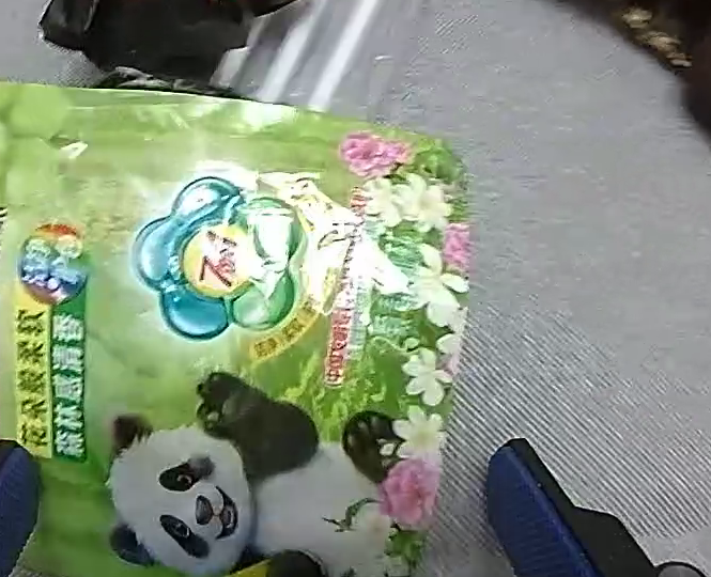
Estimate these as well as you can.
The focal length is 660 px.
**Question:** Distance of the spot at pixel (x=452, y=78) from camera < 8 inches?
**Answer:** Yes

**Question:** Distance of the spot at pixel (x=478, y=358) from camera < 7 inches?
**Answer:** Yes

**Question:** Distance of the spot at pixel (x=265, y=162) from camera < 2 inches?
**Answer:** No

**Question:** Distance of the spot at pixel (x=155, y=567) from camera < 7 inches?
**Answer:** Yes

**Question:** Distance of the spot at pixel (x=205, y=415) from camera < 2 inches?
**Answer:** No

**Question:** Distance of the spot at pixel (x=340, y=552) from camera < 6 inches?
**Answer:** Yes

